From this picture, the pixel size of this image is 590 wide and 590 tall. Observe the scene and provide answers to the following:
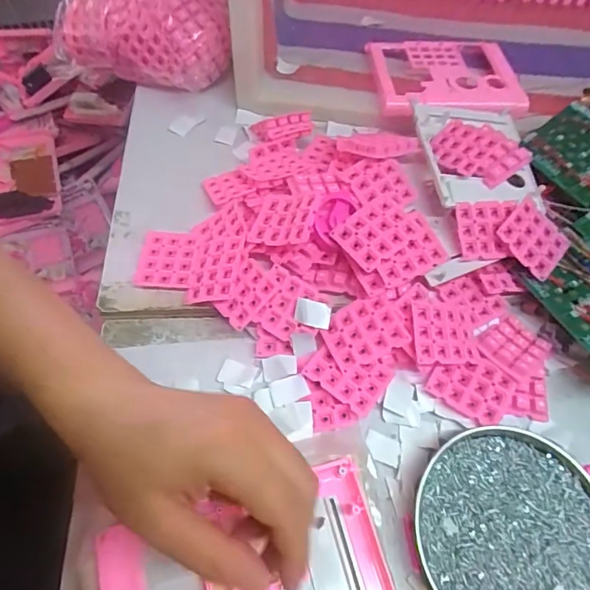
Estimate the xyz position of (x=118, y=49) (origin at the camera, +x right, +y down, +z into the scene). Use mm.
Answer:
(-200, -278, 507)

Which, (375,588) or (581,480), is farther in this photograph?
(581,480)

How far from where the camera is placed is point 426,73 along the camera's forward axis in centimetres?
53.3

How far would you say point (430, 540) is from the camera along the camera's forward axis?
0.305 m

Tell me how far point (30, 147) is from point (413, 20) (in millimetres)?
692

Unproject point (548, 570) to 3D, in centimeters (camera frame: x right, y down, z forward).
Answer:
(16.5, 18.0, 29.2)

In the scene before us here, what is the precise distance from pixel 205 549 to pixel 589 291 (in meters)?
0.356

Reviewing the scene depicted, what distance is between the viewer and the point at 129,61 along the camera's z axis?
1.672ft

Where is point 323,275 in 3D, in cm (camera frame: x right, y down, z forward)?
(2.5, -1.7, 38.9)

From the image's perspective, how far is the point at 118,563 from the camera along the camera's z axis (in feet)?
0.864

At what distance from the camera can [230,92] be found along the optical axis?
532 mm

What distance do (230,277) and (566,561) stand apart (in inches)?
12.17

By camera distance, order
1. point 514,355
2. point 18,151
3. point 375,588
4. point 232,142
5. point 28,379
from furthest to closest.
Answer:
point 18,151 → point 232,142 → point 514,355 → point 375,588 → point 28,379

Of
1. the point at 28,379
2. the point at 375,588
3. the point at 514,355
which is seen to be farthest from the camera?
the point at 514,355

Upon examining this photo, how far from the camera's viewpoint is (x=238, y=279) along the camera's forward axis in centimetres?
37.2

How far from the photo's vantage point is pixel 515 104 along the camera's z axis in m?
0.489

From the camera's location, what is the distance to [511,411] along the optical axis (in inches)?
14.04

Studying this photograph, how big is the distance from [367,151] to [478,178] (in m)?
0.107

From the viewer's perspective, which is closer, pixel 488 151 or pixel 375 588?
pixel 375 588

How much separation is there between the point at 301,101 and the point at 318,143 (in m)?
0.066

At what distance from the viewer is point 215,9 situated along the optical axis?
49.3cm

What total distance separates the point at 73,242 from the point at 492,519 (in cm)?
84.3

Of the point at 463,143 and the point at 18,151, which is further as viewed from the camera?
the point at 18,151
